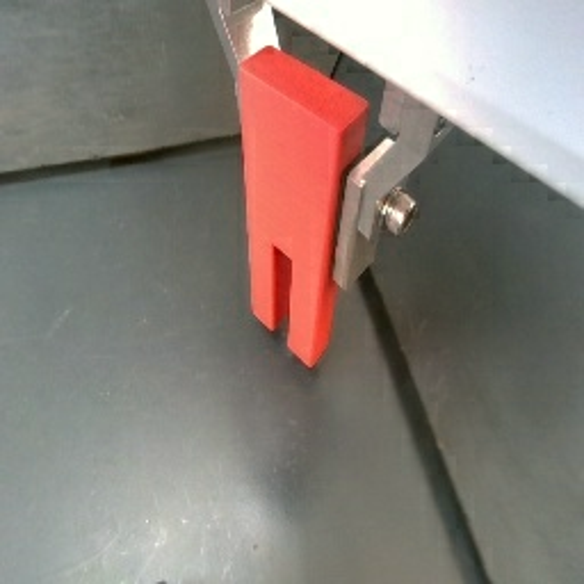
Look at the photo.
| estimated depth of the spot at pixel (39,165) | 238mm. |
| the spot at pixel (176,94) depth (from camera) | 247mm. |
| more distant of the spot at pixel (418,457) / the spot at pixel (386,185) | The spot at pixel (418,457). |
